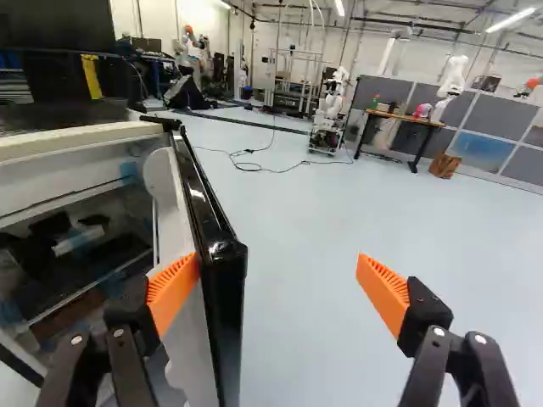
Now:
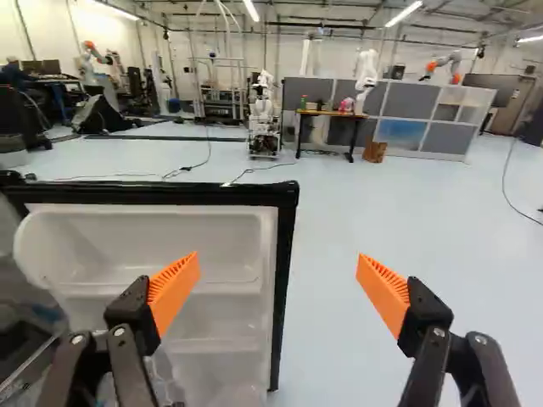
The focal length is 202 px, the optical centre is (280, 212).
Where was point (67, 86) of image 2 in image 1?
[164, 63]
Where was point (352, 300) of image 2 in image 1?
hidden
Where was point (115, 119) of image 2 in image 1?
[198, 99]
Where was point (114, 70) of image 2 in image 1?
[203, 54]
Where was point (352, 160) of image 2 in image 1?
[415, 171]
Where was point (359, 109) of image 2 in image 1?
[436, 117]
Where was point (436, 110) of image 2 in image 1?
[528, 132]
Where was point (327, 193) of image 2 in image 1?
[379, 198]
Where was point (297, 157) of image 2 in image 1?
[355, 157]
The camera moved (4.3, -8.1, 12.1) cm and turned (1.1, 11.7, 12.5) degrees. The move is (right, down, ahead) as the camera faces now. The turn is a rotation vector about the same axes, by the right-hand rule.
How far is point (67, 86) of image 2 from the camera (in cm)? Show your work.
In image 1: (164, 63)
Lens distortion: too large to triangulate
Depth by eye: about 464.0 cm
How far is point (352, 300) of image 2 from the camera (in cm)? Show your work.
In image 1: hidden, so can't triangulate
Depth by eye: about 110.5 cm
